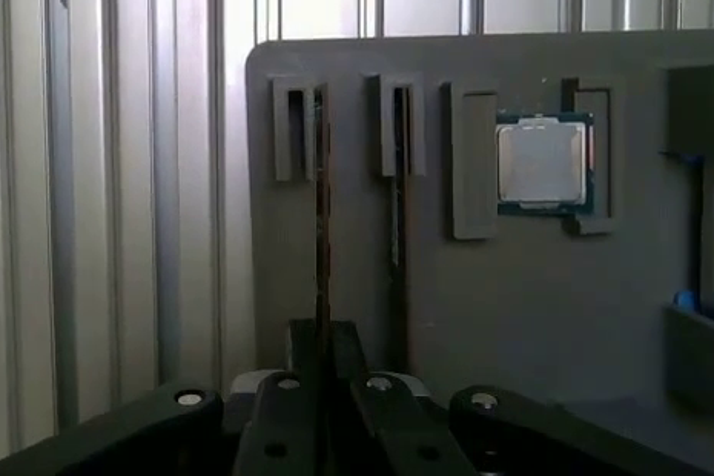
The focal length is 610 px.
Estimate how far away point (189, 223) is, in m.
0.232
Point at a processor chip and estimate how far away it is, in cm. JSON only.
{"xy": [544, 148], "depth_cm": 21.9}
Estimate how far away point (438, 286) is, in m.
0.229
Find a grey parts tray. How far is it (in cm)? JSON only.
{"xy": [544, 306], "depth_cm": 23.1}
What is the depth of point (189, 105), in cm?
23.0
